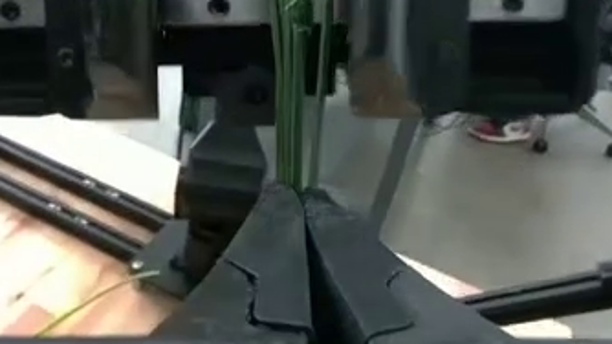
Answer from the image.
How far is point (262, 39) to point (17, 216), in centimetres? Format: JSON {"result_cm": 55.4}
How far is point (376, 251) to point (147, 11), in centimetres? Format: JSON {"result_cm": 9.8}
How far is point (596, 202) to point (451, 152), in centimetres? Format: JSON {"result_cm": 61.6}
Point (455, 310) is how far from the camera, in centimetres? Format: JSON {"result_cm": 6.8}
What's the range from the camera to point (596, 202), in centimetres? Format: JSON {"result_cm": 262.7}
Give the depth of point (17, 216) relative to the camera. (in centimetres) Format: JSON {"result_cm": 63.4}
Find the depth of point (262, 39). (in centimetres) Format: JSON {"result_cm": 18.2}
